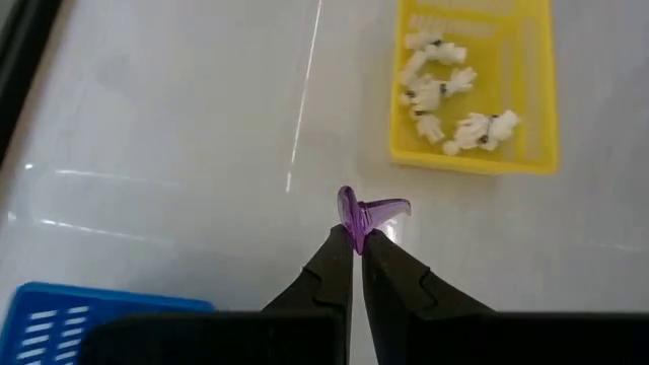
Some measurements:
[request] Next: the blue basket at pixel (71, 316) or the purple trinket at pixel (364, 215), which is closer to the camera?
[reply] The purple trinket
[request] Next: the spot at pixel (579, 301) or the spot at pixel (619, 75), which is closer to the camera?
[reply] The spot at pixel (579, 301)
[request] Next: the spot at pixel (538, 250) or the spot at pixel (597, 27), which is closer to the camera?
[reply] The spot at pixel (538, 250)
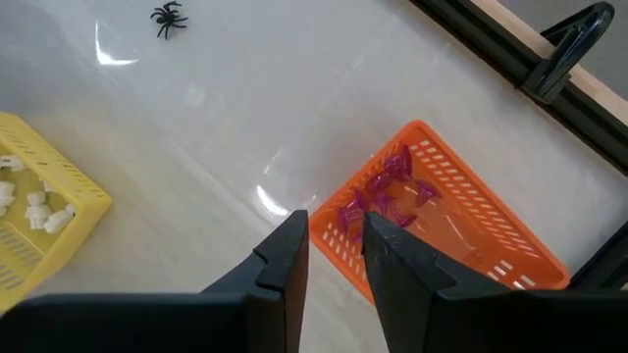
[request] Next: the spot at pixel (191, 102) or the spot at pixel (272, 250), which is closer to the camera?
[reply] The spot at pixel (272, 250)
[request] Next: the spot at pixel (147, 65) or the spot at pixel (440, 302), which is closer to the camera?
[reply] The spot at pixel (440, 302)
